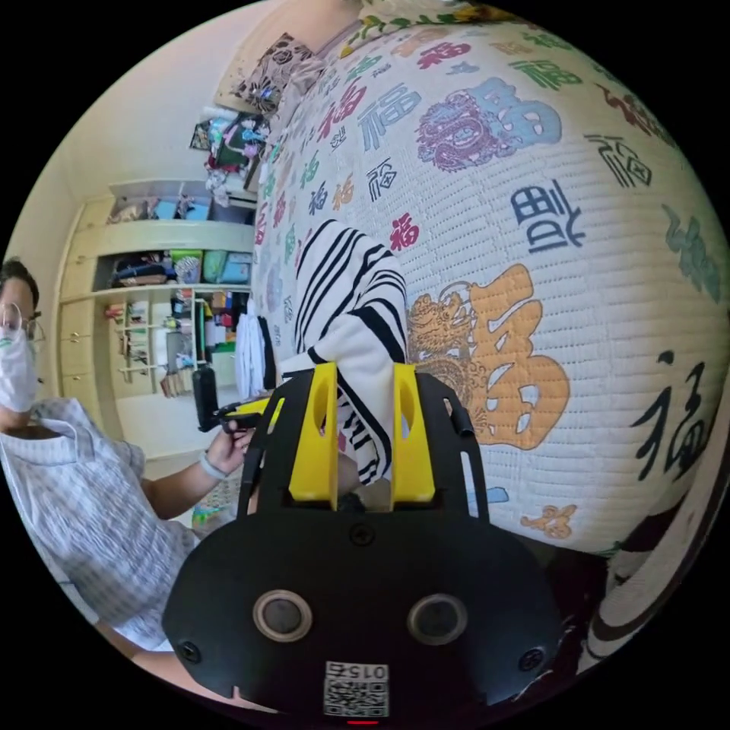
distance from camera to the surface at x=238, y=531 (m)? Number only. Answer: 0.042
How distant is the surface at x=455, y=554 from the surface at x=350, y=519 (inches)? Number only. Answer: 1.1
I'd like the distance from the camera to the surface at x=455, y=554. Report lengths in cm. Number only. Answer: 3.9
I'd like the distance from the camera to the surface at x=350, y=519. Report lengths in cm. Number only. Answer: 4.8
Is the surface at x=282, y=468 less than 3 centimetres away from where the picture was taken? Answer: no
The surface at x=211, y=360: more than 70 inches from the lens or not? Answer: yes
